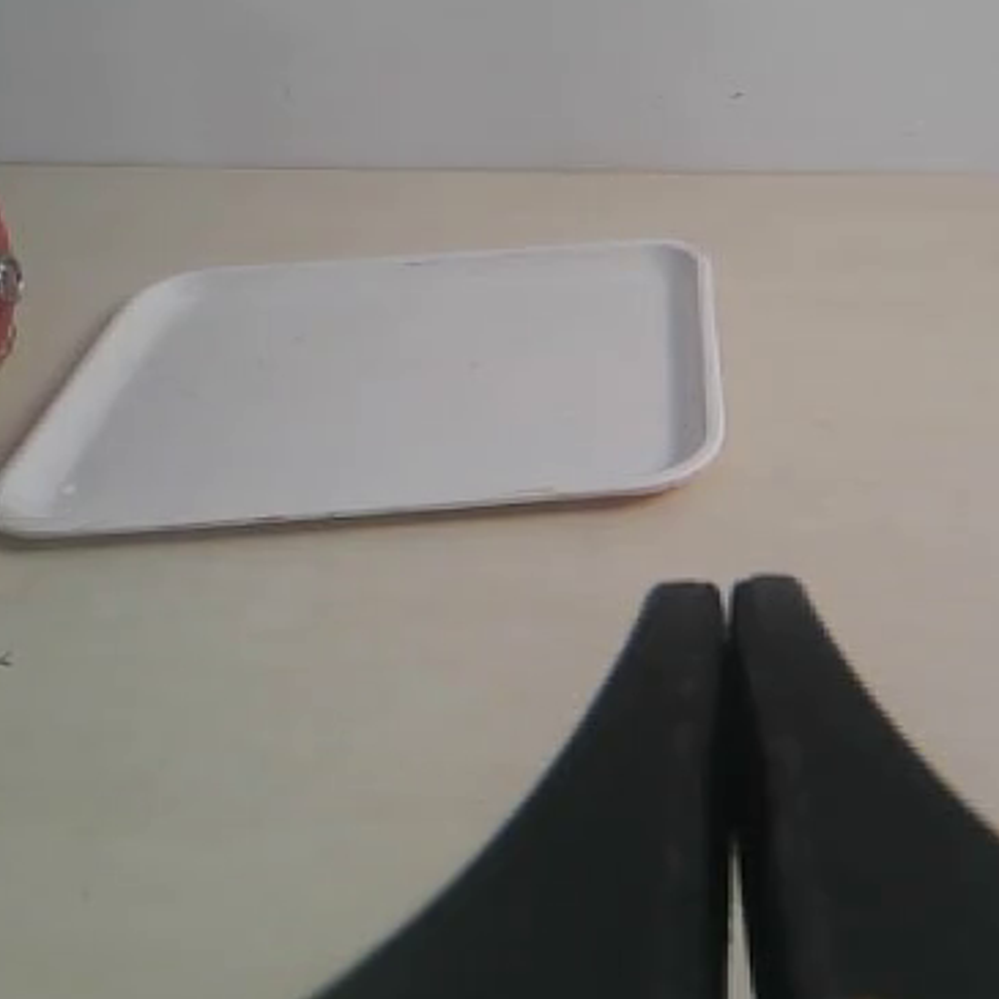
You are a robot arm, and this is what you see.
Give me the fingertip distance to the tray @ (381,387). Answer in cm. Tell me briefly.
My estimate: 44.7 centimetres.
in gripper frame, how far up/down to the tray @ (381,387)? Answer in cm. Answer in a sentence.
Shift 14.9 centimetres down.
